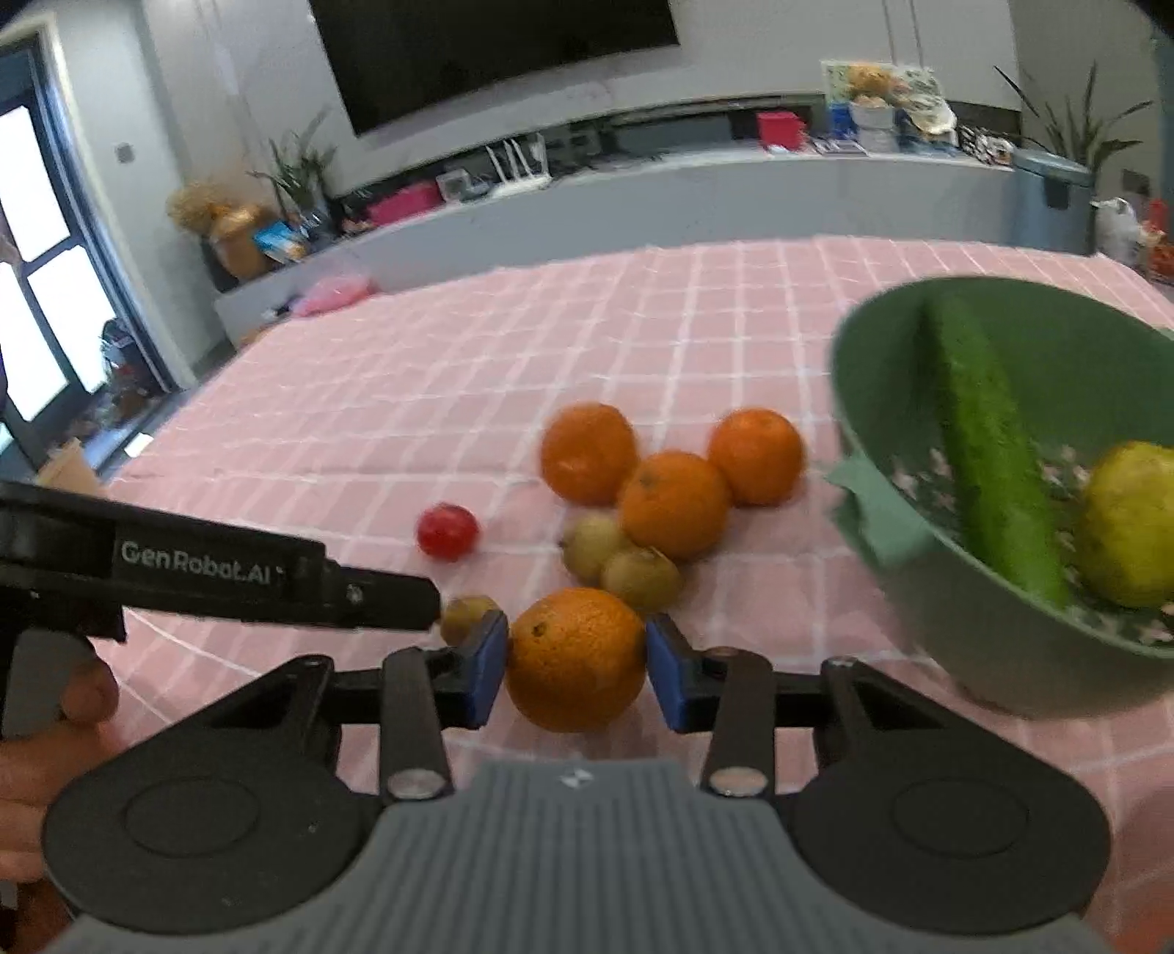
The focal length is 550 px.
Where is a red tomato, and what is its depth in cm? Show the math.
Position in the image: (448, 530)
Edges: (415, 532), (480, 532)
Span in the image = 480 − 415 = 65 px
True span ≈ 3.1 cm
Depth = focal length × true span / span in the image = 550 × 3.1 / 65 = 26.2 cm
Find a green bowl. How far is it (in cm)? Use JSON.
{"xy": [925, 588], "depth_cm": 11.4}
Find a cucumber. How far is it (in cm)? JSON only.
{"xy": [987, 456], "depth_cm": 15.0}
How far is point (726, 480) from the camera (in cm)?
22.1
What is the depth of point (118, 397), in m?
2.247
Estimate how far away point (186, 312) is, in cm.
217.1
